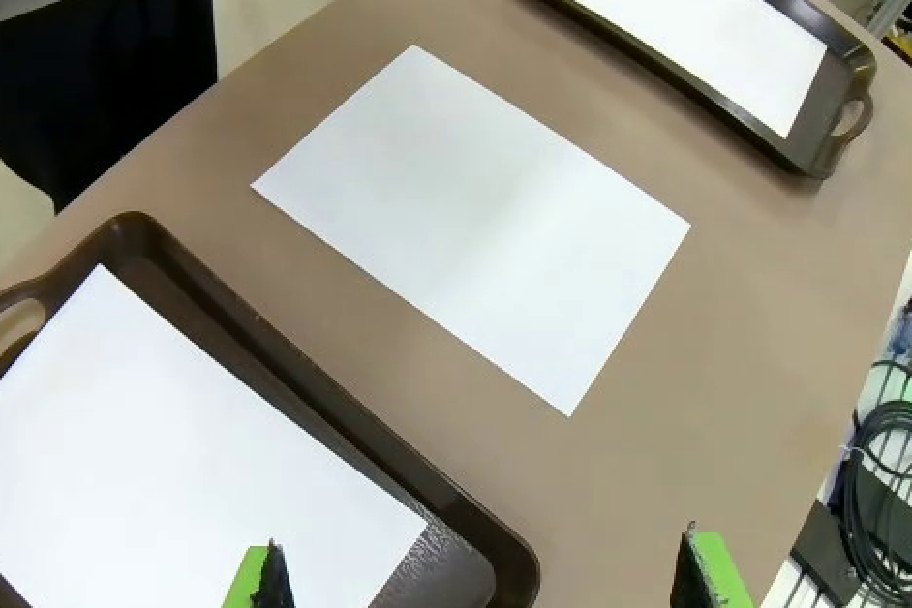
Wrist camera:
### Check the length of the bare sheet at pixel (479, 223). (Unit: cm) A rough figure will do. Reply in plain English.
About 30 cm.

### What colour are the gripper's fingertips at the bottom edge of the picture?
Bright green and black

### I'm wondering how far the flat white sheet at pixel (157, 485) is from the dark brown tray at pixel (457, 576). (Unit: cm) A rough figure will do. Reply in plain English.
About 20 cm.

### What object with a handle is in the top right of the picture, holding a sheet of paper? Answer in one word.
Tray

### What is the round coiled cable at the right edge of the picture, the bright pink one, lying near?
The coiled cable at the right edge is black, not bright pink, and it lies near the edge of the table.

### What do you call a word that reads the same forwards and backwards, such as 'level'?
A word that reads the same forwards and backwards is called a palindrome.

